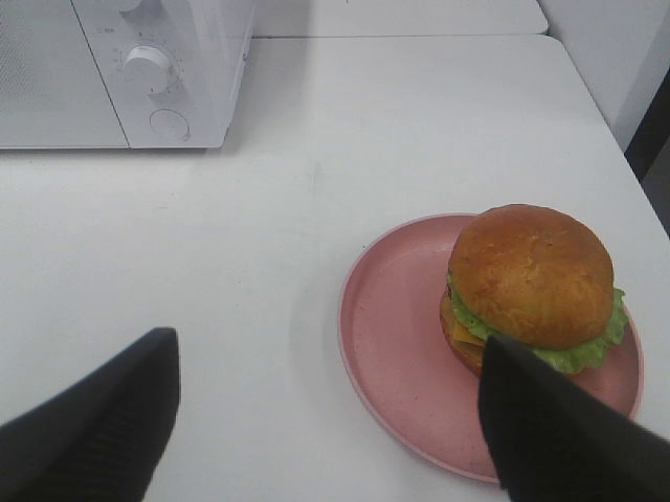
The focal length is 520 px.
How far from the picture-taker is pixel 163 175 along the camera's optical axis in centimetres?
51.3

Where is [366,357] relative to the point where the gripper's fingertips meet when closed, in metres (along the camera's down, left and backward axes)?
(0.059, -0.022, -0.255)

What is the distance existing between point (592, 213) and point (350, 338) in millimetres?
254

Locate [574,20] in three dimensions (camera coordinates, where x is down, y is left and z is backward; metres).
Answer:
(-0.252, -0.284, -0.630)

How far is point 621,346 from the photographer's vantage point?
1.181ft

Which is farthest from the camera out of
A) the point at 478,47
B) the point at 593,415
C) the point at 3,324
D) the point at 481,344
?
the point at 478,47

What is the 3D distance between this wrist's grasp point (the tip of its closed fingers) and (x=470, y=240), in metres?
0.24

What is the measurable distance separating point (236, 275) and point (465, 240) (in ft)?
0.62

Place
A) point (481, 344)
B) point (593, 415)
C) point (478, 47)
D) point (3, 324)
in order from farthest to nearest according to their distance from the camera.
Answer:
point (478, 47)
point (3, 324)
point (481, 344)
point (593, 415)

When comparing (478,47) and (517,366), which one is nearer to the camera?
(517,366)

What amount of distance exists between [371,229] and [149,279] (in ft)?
0.63

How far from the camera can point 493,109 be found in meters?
0.57

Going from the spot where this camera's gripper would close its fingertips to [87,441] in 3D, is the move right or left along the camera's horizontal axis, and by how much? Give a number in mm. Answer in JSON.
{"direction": "left", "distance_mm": 34}

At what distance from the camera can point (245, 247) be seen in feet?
1.48

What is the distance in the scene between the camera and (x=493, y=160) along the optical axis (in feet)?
1.70

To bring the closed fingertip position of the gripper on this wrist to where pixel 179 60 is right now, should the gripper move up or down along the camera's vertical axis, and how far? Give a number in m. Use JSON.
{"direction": "up", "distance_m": 0.175}

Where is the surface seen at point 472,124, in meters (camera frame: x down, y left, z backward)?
(-0.113, -0.145, -0.556)

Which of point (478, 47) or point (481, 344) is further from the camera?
point (478, 47)

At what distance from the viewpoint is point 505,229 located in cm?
33.1

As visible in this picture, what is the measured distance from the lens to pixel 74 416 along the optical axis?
0.249 ft

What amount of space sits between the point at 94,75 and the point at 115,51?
0.04 meters

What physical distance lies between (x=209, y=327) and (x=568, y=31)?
21.69 inches

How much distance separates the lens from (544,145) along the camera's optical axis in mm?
532

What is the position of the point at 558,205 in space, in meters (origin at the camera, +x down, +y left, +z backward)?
(-0.024, -0.202, -0.478)

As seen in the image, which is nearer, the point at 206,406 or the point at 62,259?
the point at 206,406

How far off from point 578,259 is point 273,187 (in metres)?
0.28

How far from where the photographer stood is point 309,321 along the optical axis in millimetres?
402
